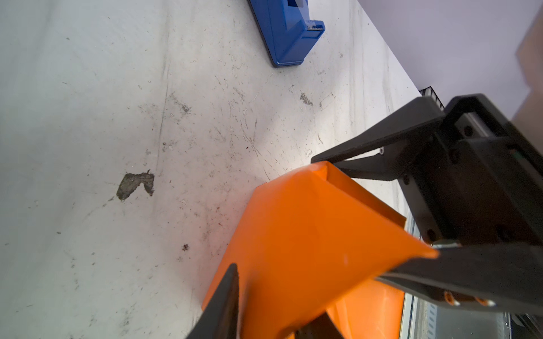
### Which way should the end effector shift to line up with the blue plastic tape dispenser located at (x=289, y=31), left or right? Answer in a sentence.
Relative to the end effector, the blue plastic tape dispenser located at (x=289, y=31) falls on the right.

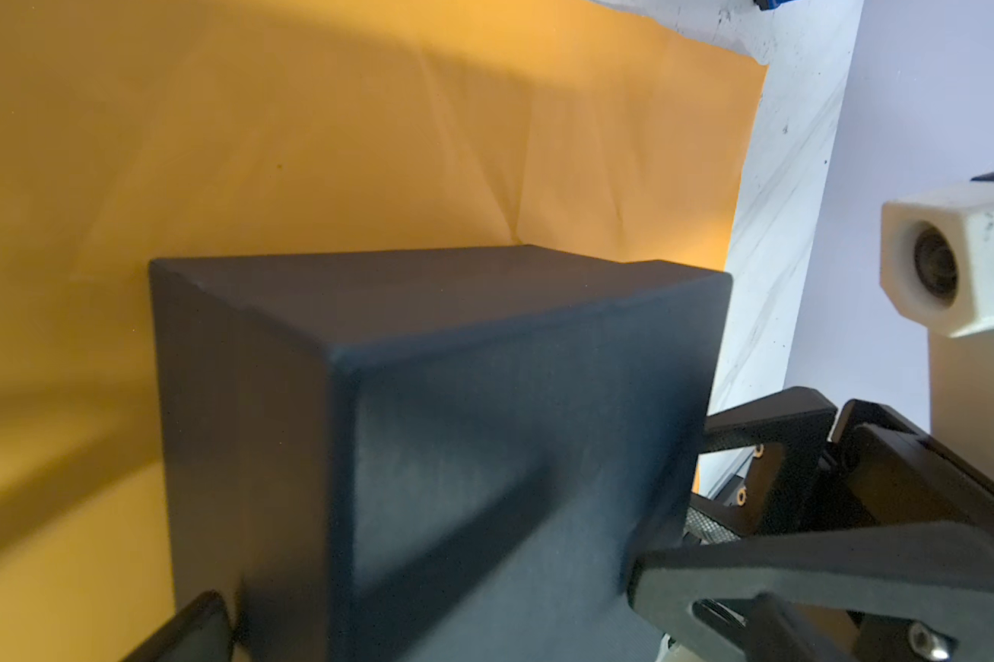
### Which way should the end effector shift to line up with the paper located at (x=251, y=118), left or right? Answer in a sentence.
Relative to the end effector, the paper located at (x=251, y=118) falls on the left.

